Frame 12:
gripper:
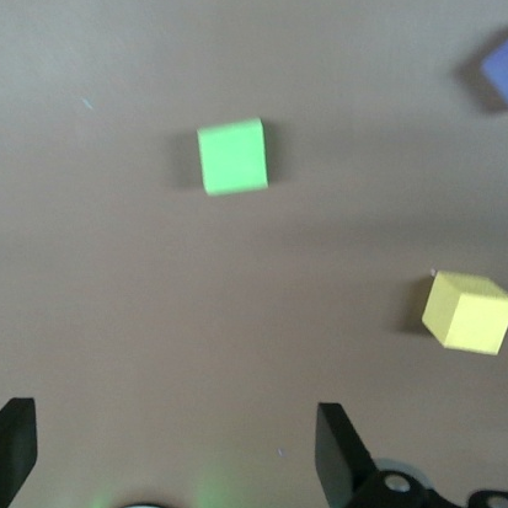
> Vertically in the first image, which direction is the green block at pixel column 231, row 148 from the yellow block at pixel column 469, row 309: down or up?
up
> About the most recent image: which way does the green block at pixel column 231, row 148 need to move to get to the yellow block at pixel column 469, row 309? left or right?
right
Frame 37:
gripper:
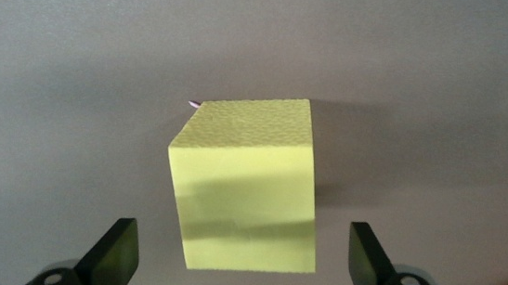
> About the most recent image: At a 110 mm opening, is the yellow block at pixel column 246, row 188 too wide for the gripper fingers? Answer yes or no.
no
